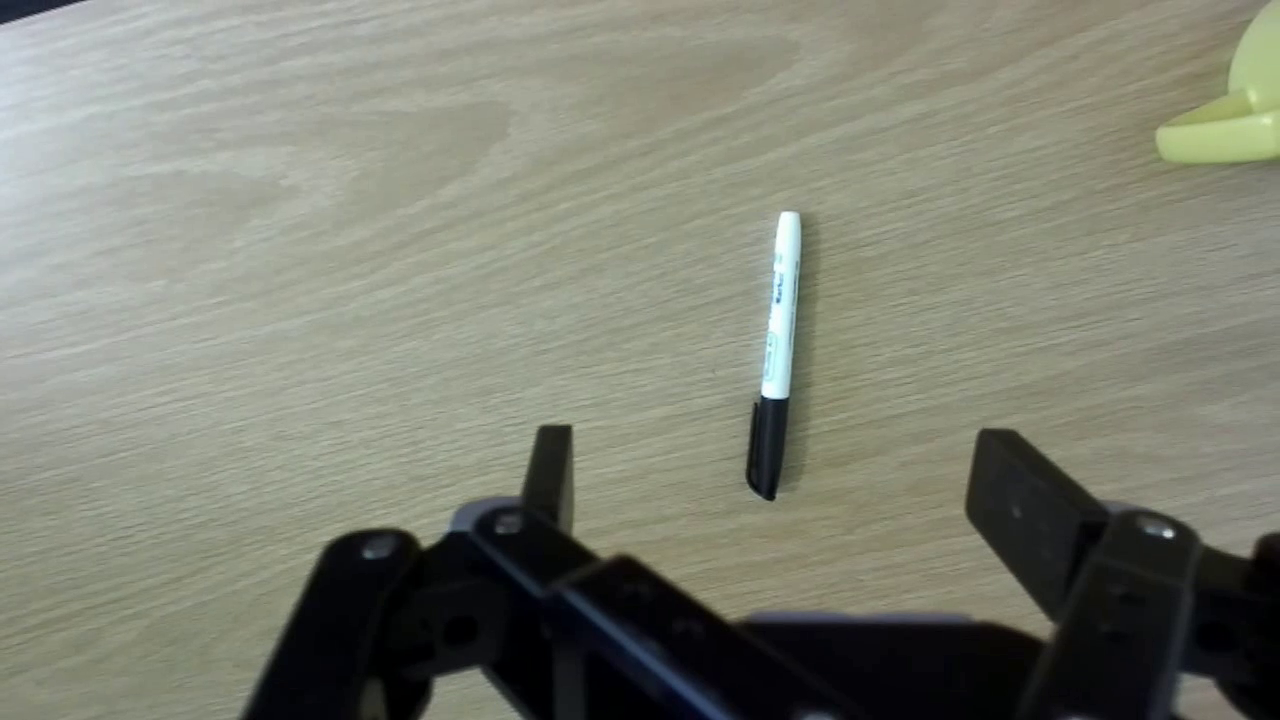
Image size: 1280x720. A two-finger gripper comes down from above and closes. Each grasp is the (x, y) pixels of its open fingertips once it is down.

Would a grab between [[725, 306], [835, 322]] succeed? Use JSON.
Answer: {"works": true}

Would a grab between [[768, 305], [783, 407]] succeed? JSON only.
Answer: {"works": false, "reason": "too_narrow"}

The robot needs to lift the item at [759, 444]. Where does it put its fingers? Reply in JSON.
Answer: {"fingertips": [[741, 357], [811, 360]]}

